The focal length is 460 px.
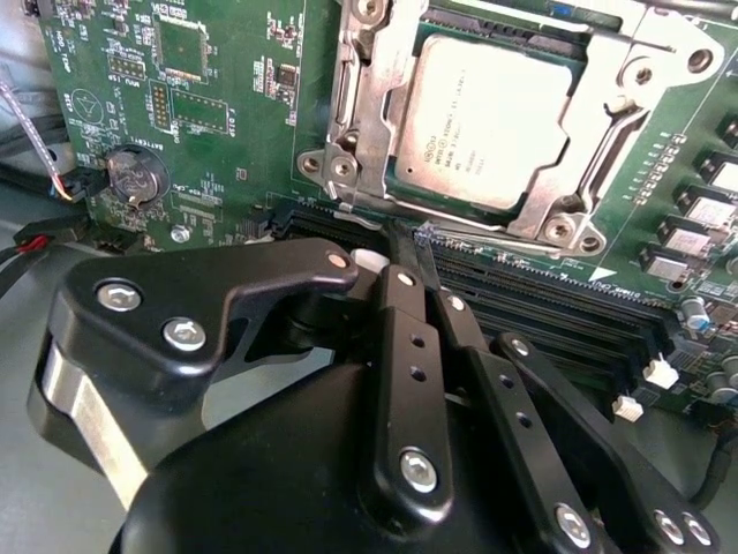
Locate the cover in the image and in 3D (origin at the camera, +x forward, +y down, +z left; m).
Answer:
(367, 94), at (0.128, -0.051, 0.000)

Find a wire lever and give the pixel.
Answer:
(609, 148)

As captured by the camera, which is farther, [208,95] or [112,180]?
[112,180]

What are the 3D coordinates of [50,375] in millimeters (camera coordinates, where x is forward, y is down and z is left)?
(74, 17, 52)

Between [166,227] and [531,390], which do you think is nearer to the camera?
[531,390]

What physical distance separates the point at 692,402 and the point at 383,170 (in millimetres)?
150

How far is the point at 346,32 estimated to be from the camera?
12.0 centimetres

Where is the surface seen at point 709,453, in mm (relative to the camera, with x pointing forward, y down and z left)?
(170, 67, -129)

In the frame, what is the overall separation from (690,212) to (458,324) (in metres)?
0.07

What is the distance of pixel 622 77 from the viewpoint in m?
0.11

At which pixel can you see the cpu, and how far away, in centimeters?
(483, 114), 12.2 centimeters

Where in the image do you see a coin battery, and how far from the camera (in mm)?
[135,176], 166 mm

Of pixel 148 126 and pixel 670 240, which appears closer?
pixel 670 240

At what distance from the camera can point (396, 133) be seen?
0.13m

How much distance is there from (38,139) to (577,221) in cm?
17.5

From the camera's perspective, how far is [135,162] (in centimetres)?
16.3

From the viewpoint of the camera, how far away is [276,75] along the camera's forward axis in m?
0.14

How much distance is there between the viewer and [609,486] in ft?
0.29

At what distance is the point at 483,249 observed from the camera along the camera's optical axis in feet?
0.52

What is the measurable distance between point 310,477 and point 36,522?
0.337ft

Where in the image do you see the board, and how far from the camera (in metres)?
(231,114), 0.149 metres

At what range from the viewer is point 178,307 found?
7.6 centimetres
